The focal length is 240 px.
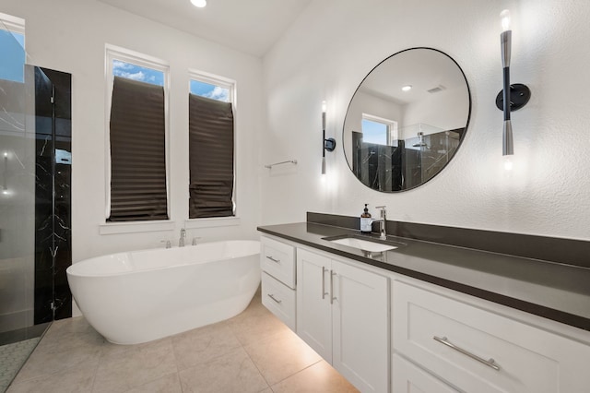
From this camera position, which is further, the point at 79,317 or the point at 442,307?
the point at 79,317

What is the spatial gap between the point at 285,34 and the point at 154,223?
2585mm

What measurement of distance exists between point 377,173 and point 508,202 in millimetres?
739

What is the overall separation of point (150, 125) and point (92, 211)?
3.43ft

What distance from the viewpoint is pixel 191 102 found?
289cm

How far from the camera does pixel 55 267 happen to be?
219 cm

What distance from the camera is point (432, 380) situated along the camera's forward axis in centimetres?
80

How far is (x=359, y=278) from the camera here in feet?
3.49

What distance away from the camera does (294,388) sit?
4.84ft

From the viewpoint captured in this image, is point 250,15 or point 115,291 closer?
point 115,291

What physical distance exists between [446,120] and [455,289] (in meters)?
0.96

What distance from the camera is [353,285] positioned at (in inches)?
43.3

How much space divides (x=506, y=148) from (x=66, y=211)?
326cm

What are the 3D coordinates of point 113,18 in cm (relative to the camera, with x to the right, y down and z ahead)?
(-183, -180, 244)

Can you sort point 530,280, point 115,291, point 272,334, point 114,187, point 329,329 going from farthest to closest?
point 114,187
point 272,334
point 115,291
point 329,329
point 530,280

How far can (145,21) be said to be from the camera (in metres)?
2.59

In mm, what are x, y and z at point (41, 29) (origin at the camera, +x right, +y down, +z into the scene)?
(-2255, -1486, 2139)

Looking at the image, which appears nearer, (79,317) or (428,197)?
(428,197)

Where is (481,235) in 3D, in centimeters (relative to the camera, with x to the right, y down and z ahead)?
(88, 18, 113)

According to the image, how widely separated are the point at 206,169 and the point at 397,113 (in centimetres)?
227

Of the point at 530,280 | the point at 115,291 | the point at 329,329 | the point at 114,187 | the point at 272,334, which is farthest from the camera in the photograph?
the point at 114,187

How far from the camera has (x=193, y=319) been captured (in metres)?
2.08

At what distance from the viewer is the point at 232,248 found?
2.88 metres
